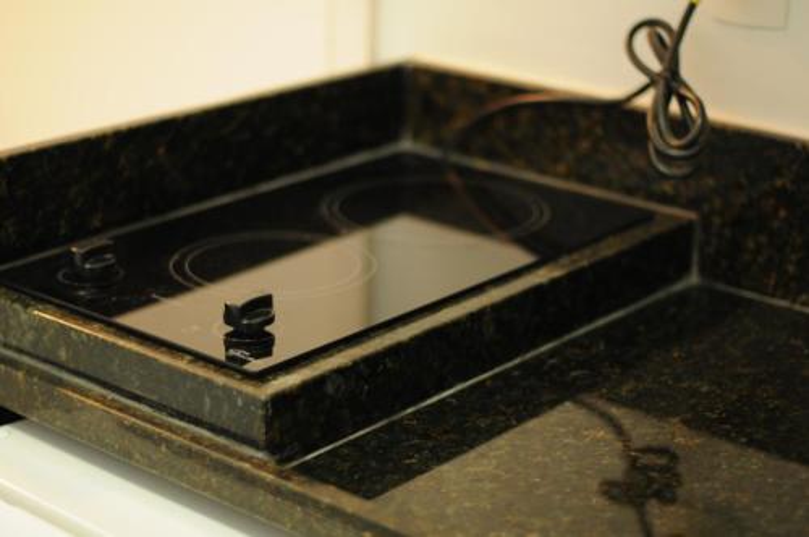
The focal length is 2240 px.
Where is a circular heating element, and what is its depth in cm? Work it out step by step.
Location: (439, 206)
Endpoints: (321, 202), (550, 212)
Size in pixels = sqrt((550 - 321)^2 + (212 - 202)^2) = 229 px
True size ≈ 19.3 cm
Depth = focal length * true size / size in pixels = 2240 * 19.3 / 229 = 188.8 cm
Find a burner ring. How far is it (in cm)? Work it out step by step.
Location: (385, 186)
Endpoints: (322, 199), (549, 207)
Size in pixels = sqrt((549 - 322)^2 + (207 - 199)^2) = 227 px
True size ≈ 18.8 cm
Depth = focal length * true size / size in pixels = 2240 * 18.8 / 227 = 185.5 cm
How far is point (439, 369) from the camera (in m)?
1.60
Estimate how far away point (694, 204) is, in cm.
182.7
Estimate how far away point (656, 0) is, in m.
1.82
